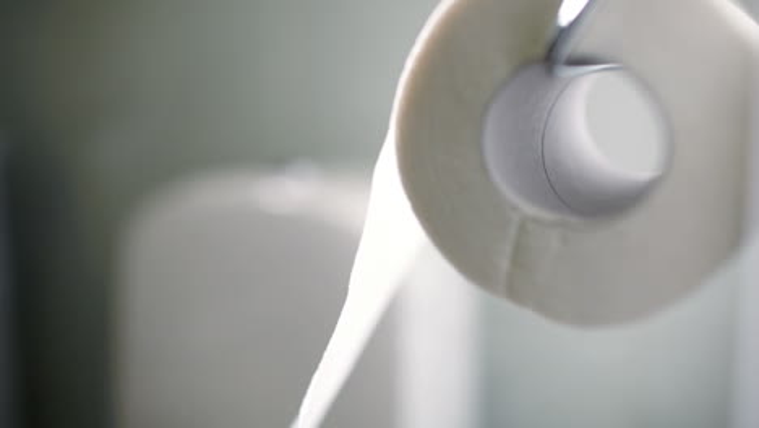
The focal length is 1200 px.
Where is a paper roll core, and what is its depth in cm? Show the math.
Position in the image: (574, 141)
Edge pixels: (484, 135), (668, 146)
Size in the image = √((668 - 484)² + (146 - 135)²) = 184 px
True size ≈ 4.2 cm
Depth = focal length × true size / size in the image = 1200 × 4.2 / 184 = 27.4 cm
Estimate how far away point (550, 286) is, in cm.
26.8
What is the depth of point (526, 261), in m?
0.268
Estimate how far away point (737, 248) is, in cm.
24.3
